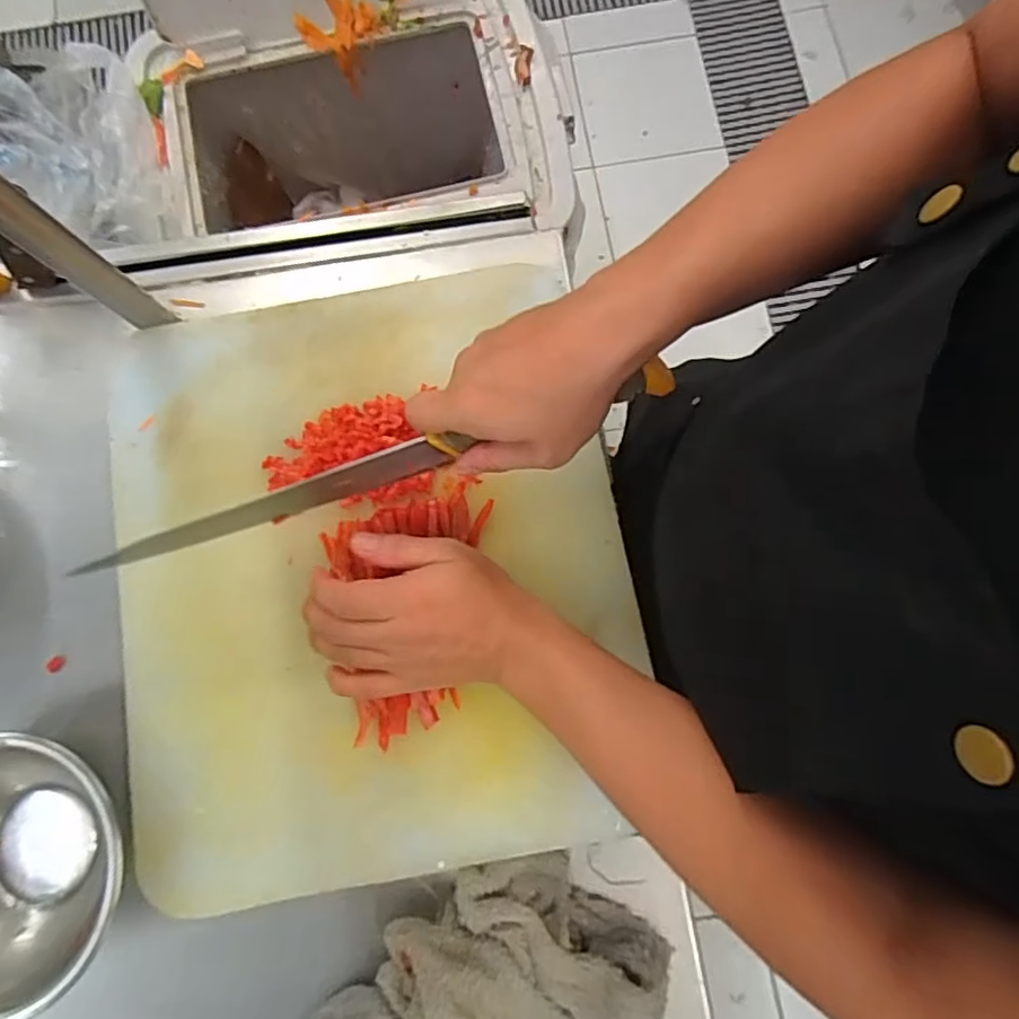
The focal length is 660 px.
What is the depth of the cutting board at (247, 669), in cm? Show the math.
Opposite edges: (378, 289), (378, 884)
Real size ≈ 40.9 cm
Size in pixels = 884 - 289 = 595 px
Distance from the camera = focal length * real size / size in pixels = 660 * 40.9 / 595 = 45.4 cm
